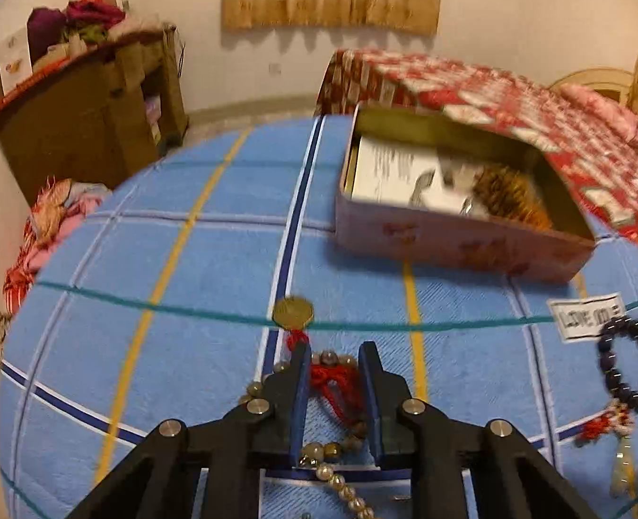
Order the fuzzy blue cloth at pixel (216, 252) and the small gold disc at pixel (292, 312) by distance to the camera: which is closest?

the small gold disc

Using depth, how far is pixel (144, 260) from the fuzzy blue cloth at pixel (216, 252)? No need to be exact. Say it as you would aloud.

six centimetres

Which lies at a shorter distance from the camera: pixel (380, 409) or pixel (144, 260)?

pixel (380, 409)

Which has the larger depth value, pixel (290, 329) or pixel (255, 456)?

pixel (290, 329)

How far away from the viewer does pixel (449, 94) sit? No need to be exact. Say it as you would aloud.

fifty-three centimetres

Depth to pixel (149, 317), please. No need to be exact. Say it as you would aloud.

fifteen centimetres

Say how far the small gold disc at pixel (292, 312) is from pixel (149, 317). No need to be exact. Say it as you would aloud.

nine centimetres

